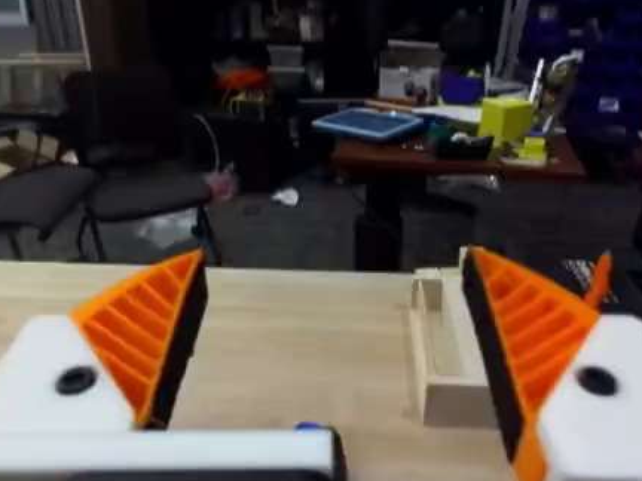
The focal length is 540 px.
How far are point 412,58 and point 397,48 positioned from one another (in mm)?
69

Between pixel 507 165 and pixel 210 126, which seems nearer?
pixel 507 165

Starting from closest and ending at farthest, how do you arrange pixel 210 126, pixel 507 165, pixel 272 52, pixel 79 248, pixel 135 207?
pixel 507 165 < pixel 135 207 < pixel 79 248 < pixel 210 126 < pixel 272 52

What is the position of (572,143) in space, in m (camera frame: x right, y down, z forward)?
(1.761, -0.682, 3.782)

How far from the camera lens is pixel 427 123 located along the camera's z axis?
1686 millimetres

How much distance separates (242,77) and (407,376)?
367.1 cm

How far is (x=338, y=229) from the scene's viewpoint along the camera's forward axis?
290.2 cm

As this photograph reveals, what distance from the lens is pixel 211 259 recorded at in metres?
2.581

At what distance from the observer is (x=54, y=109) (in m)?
3.384

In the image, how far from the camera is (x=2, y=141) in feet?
10.078

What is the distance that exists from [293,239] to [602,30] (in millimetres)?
2434

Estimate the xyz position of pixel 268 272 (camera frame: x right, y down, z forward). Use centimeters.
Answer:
(-7.2, 4.3, 74.1)

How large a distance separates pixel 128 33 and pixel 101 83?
167.0 centimetres

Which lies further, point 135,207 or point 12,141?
point 12,141

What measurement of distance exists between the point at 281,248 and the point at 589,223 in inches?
65.32

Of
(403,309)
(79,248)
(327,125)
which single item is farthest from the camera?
(79,248)

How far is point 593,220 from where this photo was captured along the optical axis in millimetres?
2960

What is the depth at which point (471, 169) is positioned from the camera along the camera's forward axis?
4.739 feet

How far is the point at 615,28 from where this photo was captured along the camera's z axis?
11.124ft

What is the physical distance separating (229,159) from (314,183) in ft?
1.848

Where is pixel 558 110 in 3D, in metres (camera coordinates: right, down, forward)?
(0.716, -0.394, 1.632)

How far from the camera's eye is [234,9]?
3.908 m

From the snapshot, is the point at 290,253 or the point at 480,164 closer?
the point at 480,164
